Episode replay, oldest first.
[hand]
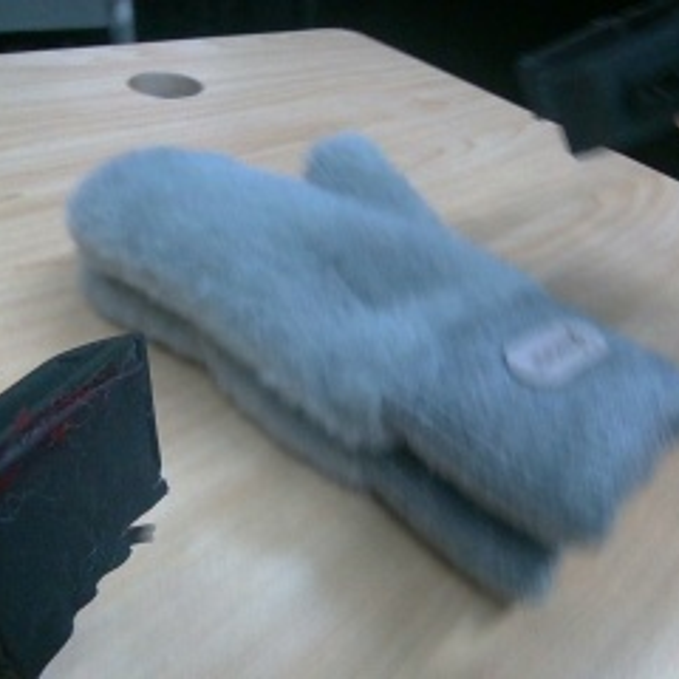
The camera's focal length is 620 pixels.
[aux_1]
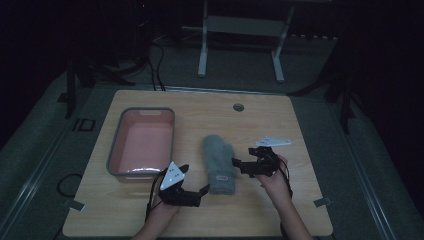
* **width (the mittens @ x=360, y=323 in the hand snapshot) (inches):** 3.7
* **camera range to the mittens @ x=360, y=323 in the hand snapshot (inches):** 7.7
